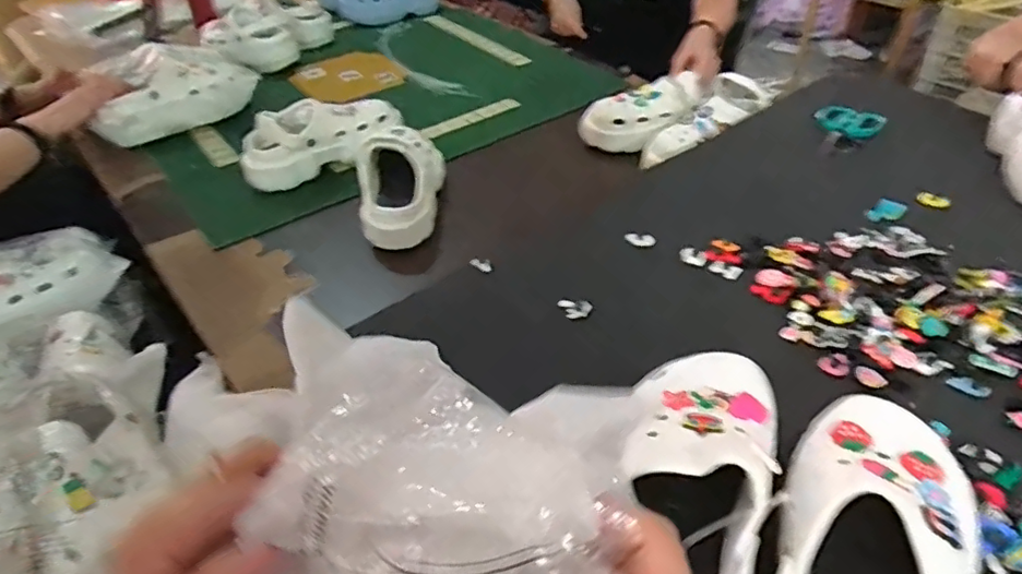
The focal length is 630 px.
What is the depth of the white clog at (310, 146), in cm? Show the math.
Edges: (239, 163), (401, 113)
Real span: about 28.2 cm
Apparent span = sqrt((401 - 239)^2 + (163 - 113)^2) = 170 px
Depth = focal length * real span / apparent span = 630 * 28.2 / 170 = 104.5 cm
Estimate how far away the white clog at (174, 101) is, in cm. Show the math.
Edges: (89, 125), (259, 74)
Real span: about 32.4 cm
Apparent span = sqrt((259 - 89)^2 + (125 - 74)^2) = 177 px
Depth = focal length * real span / apparent span = 630 * 32.4 / 177 = 115.3 cm
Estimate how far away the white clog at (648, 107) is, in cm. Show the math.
Edges: (579, 136), (702, 91)
Real span: about 22.7 cm
Apparent span = sqrt((702 - 579)^2 + (136 - 91)^2) = 131 px
Depth = focal length * real span / apparent span = 630 * 22.7 / 131 = 109.2 cm
